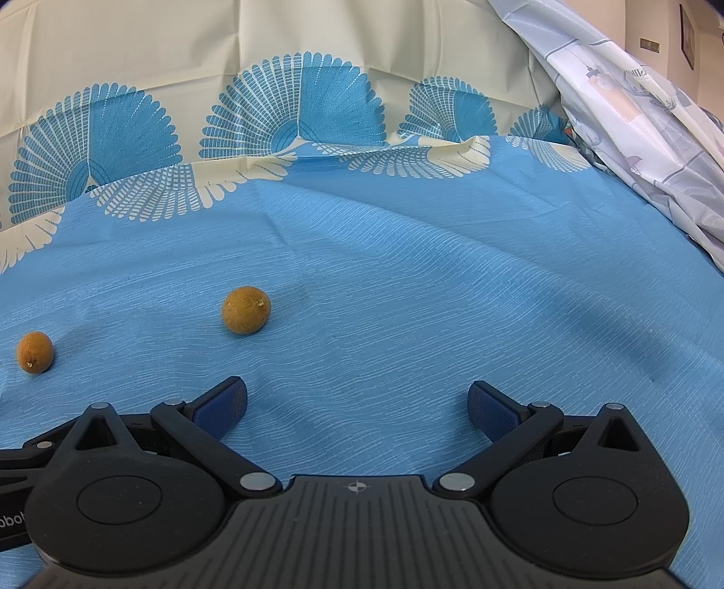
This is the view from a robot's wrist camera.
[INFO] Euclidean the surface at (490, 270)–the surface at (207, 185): 30 centimeters
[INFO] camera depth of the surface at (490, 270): 20 centimeters
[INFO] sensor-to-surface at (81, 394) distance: 13 centimeters
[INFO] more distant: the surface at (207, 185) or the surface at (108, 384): The surface at (207, 185)
